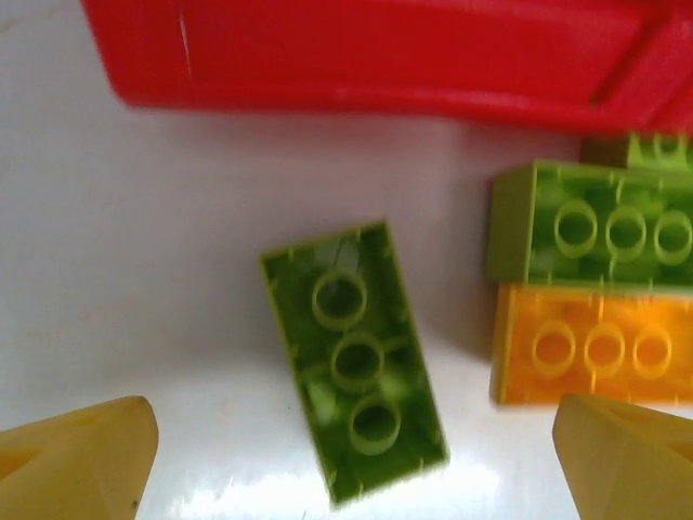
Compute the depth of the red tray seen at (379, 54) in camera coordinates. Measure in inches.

3 in from the camera.

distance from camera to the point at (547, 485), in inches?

Depth: 6 in.

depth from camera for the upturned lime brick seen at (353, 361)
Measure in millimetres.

Close to 107 mm.

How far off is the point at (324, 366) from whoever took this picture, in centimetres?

Roughly 10 cm.

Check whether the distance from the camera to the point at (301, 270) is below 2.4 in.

no

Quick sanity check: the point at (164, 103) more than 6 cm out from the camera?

yes

